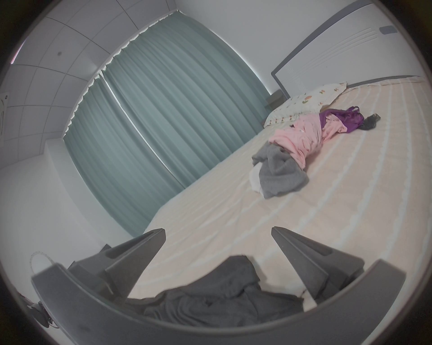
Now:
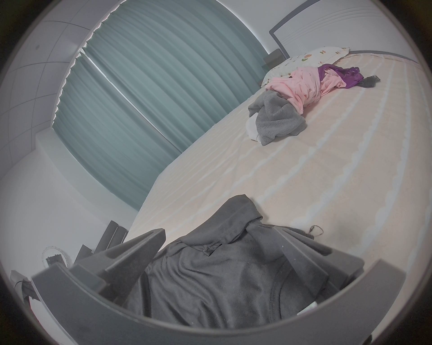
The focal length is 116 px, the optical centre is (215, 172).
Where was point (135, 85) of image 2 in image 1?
[147, 117]
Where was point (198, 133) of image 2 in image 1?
[202, 169]
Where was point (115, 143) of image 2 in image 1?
[121, 169]
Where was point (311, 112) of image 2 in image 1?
[313, 163]
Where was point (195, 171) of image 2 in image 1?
[198, 214]
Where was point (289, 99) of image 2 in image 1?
[291, 154]
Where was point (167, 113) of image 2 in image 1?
[174, 148]
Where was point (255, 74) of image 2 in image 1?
[258, 115]
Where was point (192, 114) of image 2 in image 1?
[198, 151]
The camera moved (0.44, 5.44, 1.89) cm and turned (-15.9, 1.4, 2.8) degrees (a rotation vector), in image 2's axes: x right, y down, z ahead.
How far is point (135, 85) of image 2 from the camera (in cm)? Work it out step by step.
Same point in image 1: (147, 117)
Lens distortion: too large to triangulate
Depth by eye ≈ 101.5 cm
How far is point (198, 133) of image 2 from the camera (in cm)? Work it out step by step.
Same point in image 1: (202, 169)
Lens distortion: small
Without the rotation = (202, 169) rotated by (15.9, -1.4, -2.8) degrees = (197, 136)
Disparity in y = 136 − 133 = 3 px, too small to triangulate
Depth by eye ≈ 141.4 cm
